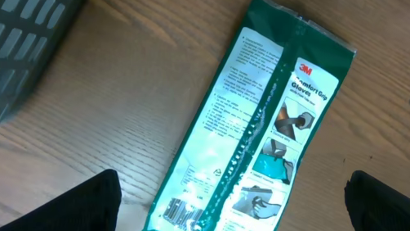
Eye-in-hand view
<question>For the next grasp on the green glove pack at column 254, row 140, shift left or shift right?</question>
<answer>Right</answer>
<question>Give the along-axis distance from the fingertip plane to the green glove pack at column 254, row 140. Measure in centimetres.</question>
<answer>Approximately 16 centimetres</answer>
